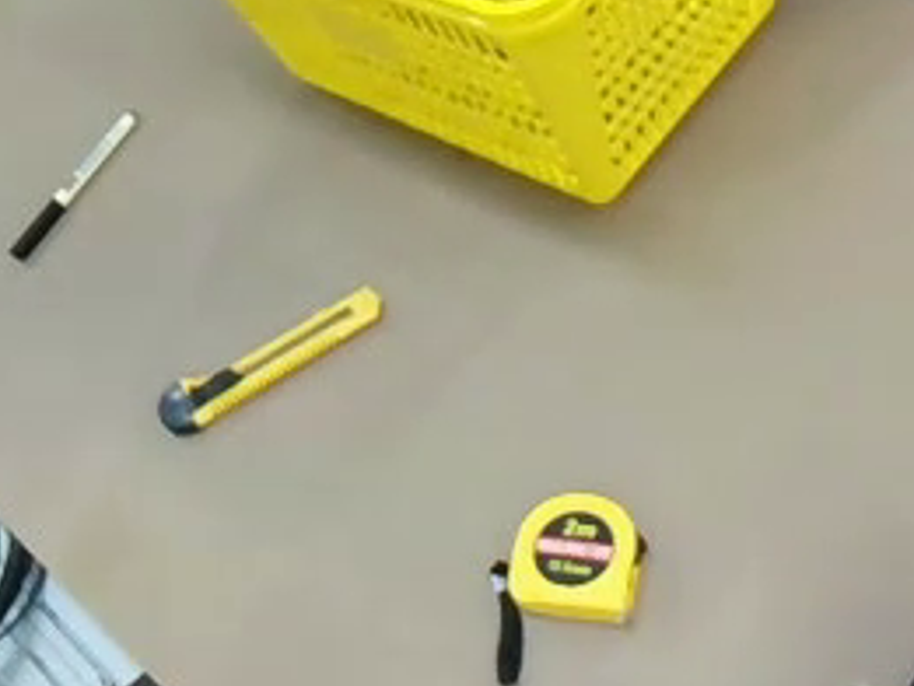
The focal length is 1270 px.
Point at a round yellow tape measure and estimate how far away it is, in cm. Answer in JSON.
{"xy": [579, 547], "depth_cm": 58.3}
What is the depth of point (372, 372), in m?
0.709
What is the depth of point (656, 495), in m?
0.612
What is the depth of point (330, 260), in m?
0.767
